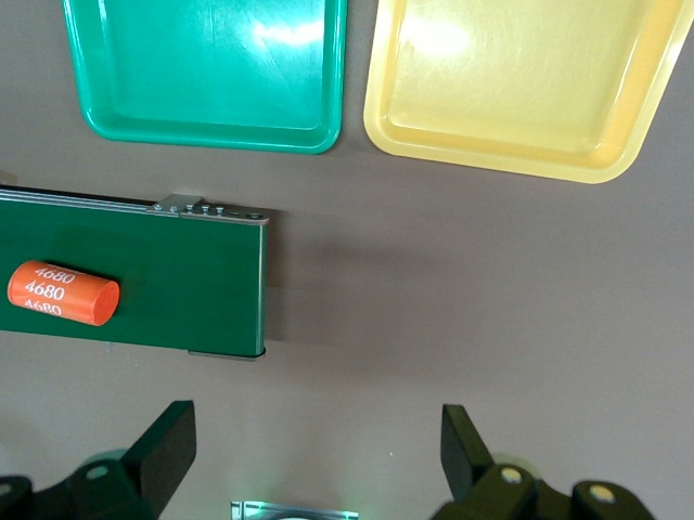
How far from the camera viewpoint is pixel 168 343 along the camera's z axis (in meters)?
0.448

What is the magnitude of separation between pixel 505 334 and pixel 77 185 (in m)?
0.521

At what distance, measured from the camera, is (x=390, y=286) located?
48.8 cm

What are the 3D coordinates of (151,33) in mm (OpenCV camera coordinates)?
(-189, -218, 396)

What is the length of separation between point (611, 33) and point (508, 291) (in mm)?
272

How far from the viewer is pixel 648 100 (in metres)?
0.378

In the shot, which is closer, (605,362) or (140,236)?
(140,236)

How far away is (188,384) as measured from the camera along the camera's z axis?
559 mm

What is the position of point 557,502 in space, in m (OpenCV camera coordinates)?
(0.051, 0.059, 0.101)

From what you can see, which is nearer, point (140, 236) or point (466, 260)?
point (140, 236)

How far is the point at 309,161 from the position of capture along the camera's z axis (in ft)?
1.431

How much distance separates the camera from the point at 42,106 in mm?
427

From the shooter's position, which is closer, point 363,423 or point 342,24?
point 342,24

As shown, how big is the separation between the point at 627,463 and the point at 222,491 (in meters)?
0.591

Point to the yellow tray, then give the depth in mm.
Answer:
(510, 88), 401 mm

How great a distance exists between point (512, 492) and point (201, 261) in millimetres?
369

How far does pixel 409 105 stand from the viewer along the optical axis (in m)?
0.411

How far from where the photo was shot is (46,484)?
644 millimetres
